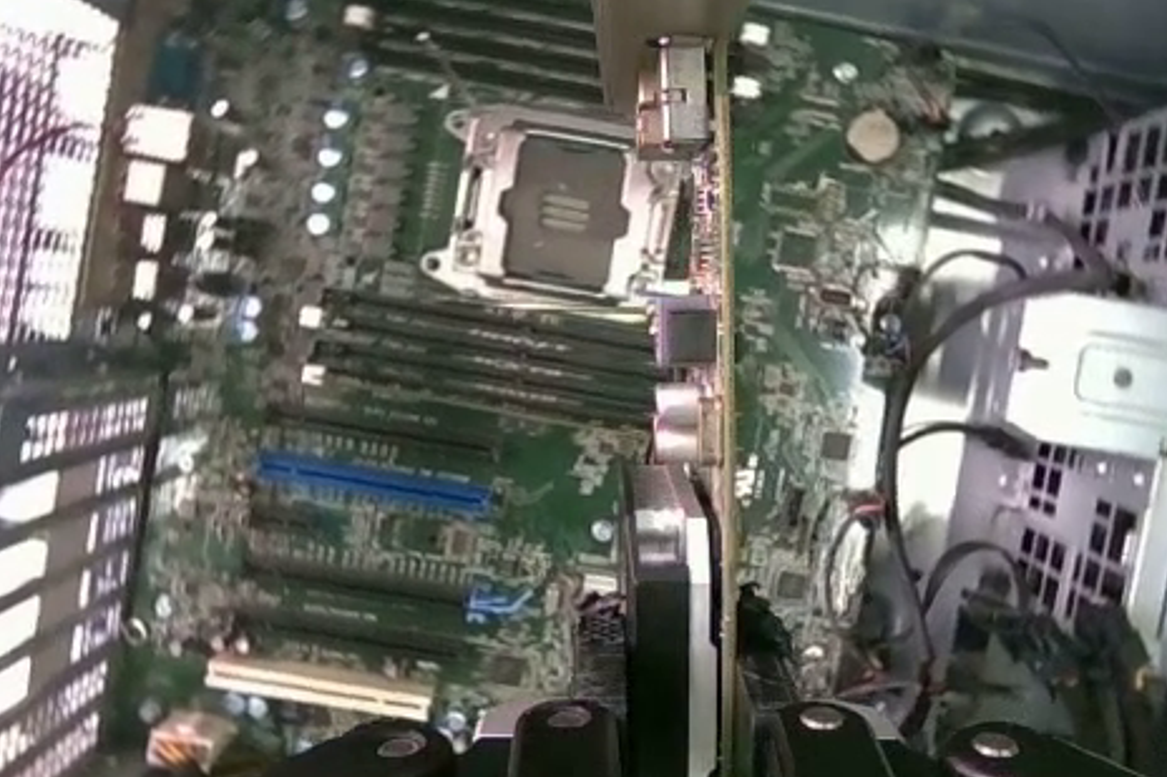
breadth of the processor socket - 8.4 centimetres
